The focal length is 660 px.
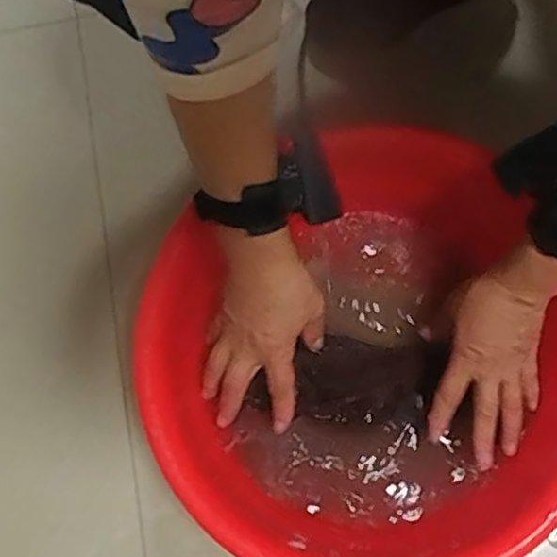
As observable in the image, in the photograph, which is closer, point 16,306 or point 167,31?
point 167,31

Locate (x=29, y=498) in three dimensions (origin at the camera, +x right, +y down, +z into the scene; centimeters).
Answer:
(-23.6, 21.1, 64.5)

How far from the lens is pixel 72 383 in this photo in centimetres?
65.9

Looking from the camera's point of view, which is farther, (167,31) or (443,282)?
(443,282)

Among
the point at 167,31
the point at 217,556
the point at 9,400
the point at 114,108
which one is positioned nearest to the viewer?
the point at 167,31

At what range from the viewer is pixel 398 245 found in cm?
62.7

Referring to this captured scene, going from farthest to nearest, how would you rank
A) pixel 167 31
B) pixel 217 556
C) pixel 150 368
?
pixel 217 556 → pixel 150 368 → pixel 167 31

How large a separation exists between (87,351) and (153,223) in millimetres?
145

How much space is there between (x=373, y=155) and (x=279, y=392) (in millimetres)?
216

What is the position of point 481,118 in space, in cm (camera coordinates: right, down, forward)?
(22.3, -17.5, 70.8)

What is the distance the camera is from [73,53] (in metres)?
0.758

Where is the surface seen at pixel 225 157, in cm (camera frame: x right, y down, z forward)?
(-3.3, -7.7, 42.2)

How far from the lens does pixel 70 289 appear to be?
2.252 feet

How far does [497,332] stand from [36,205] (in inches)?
19.54

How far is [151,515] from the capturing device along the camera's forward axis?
0.612 m

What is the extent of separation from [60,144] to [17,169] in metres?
0.054

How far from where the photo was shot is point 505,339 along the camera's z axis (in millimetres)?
503

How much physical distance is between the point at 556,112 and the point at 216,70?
448 mm

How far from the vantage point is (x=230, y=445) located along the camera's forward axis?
0.561 meters

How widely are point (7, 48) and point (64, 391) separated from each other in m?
0.403

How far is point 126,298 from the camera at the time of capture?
67.2 centimetres

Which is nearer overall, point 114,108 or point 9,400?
point 9,400

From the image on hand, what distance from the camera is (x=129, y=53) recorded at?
744 millimetres
